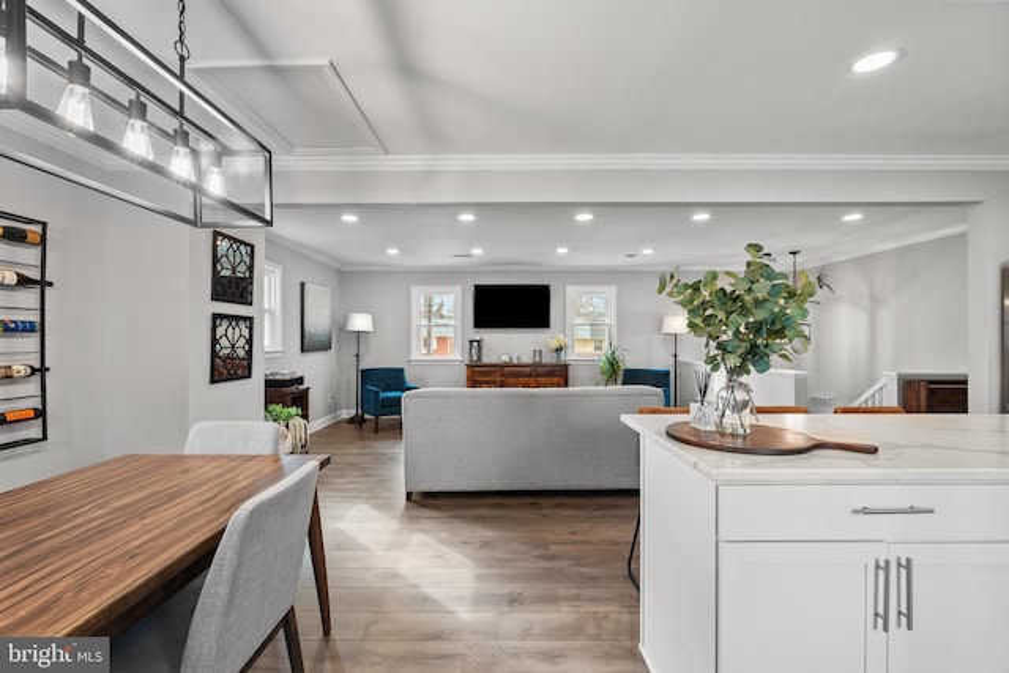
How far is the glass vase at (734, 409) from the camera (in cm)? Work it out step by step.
Opposite edges: (735, 376), (733, 436)
Physical span ≈ 19.4 cm
Span in pixels = sqrt((735 - 733)^2 + (436 - 376)^2) = 60 px
Focal length ≈ 480 px
Distance = focal length * physical span / span in pixels = 480 * 19.4 / 60 = 155.2 cm
